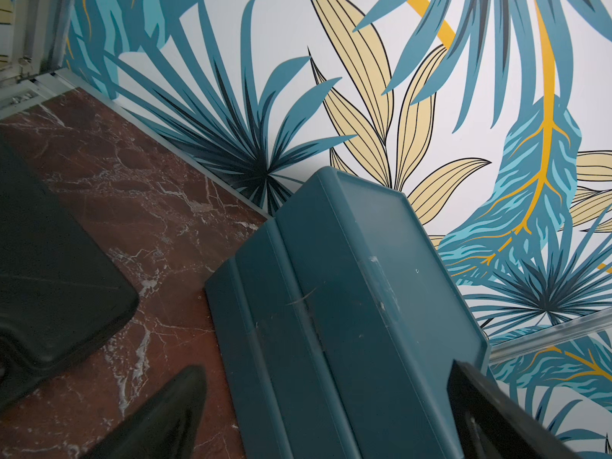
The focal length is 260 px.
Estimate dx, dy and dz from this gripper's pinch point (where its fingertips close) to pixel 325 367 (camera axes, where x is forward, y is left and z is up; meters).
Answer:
(0.111, -0.008, -0.053)

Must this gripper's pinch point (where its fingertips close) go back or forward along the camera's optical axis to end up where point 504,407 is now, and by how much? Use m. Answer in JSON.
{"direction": "back", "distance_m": 0.029}

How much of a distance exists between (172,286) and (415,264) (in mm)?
276

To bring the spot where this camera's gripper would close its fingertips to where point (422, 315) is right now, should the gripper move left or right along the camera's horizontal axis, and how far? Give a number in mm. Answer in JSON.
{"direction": "right", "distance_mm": 89}

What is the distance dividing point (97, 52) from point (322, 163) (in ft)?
1.130

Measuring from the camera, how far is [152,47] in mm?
365

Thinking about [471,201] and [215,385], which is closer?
[215,385]

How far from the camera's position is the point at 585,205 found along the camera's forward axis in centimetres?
44.9

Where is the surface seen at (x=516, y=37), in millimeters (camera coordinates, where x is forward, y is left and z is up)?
(311, -275, 234)

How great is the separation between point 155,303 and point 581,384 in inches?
39.02

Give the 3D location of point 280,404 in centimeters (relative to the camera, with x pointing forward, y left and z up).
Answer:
(23.8, 2.2, -15.0)

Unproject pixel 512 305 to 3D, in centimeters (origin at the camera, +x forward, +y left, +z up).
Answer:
(65.4, -56.4, -19.4)

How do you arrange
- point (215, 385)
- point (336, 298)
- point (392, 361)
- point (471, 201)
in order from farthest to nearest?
point (471, 201)
point (215, 385)
point (336, 298)
point (392, 361)

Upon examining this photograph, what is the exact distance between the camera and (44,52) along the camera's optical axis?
1.187ft

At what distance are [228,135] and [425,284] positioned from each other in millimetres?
362

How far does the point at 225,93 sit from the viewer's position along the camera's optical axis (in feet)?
1.284

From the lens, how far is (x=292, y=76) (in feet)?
1.203

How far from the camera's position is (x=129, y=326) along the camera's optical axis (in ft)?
0.886

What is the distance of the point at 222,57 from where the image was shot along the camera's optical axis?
1.188 feet

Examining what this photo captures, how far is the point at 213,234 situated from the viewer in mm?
389

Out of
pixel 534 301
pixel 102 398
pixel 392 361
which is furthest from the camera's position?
pixel 534 301

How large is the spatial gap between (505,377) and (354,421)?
86.8 cm

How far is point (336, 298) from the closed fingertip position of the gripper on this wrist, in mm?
104

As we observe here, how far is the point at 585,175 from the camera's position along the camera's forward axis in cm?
41.4

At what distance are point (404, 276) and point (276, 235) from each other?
122mm

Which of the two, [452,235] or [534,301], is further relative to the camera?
[534,301]
